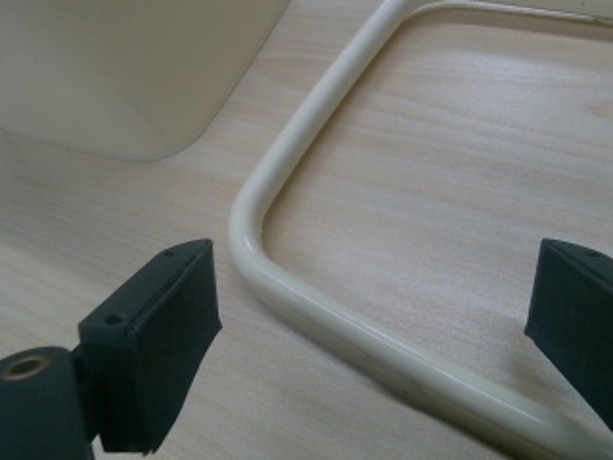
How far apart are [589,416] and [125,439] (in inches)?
3.52

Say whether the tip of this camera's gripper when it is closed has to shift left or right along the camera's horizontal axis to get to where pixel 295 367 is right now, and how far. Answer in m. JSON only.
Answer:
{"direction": "left", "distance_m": 0.020}

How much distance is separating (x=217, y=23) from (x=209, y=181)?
67 mm

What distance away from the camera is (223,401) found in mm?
128

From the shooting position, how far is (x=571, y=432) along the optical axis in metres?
0.080

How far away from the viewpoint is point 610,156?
0.131 meters

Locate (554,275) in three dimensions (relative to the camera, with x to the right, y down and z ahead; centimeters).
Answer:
(5.1, 0.9, 8.2)

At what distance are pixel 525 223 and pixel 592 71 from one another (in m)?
0.072

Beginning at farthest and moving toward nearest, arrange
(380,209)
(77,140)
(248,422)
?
1. (77,140)
2. (380,209)
3. (248,422)

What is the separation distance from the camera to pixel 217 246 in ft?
0.514

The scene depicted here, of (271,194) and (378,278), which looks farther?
(271,194)

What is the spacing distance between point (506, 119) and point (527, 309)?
72mm

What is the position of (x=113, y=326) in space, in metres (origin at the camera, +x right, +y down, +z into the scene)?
(-0.028, 0.014, 0.063)

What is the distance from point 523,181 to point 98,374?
0.431 feet

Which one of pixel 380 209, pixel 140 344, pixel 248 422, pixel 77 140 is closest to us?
pixel 140 344

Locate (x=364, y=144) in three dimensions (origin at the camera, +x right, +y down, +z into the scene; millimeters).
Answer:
(23, -33, 161)

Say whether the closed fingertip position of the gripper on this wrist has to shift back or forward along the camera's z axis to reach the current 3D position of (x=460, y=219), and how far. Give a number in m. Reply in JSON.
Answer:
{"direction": "forward", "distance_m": 0.023}

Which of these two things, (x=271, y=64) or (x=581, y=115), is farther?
(x=271, y=64)

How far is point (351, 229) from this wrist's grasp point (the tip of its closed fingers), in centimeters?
3.3

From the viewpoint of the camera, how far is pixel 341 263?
13.9 cm

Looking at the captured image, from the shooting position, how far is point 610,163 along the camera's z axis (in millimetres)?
129

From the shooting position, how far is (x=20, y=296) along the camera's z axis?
0.561 feet

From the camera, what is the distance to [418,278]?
12.9 cm

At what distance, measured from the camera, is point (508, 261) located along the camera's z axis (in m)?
0.124

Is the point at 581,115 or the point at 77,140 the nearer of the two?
the point at 581,115

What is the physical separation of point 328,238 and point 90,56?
100 mm

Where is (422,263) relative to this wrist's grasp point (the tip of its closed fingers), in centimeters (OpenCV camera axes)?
(2.1, 0.4, 2.0)
